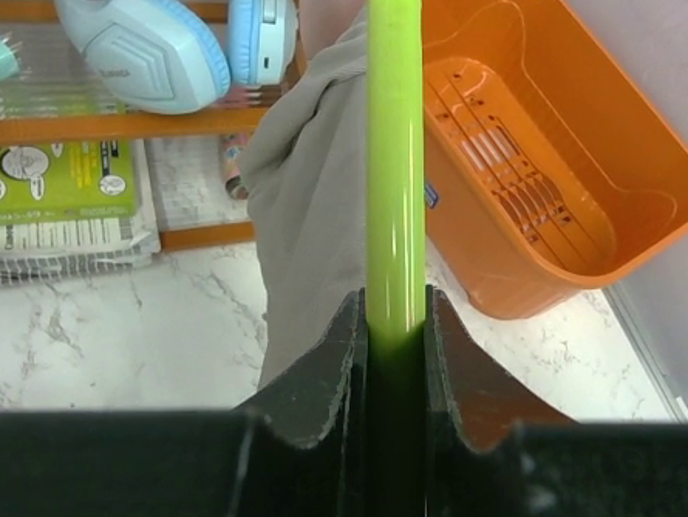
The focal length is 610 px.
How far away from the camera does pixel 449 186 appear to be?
599 millimetres

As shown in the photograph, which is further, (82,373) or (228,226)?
(228,226)

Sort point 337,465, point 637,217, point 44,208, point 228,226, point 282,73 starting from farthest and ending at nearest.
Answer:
point 637,217
point 228,226
point 44,208
point 282,73
point 337,465

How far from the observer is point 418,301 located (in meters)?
0.116

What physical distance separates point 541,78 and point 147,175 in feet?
1.633

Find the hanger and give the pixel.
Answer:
[395, 135]

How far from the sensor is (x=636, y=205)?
70.4cm

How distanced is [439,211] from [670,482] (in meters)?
0.616

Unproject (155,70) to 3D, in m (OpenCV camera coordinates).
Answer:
(-0.136, -0.136, 0.447)

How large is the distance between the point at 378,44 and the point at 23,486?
0.356 feet

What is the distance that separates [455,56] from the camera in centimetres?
79.2

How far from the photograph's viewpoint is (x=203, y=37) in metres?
0.448

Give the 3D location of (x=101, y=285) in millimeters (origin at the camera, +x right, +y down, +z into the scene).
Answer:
(-231, 25, 605)

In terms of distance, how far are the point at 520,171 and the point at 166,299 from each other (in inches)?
17.81

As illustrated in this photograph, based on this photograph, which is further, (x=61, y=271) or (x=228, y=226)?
(x=228, y=226)

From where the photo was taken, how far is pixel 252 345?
0.612 metres

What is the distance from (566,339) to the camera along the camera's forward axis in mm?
693

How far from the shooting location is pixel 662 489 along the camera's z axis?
31 millimetres
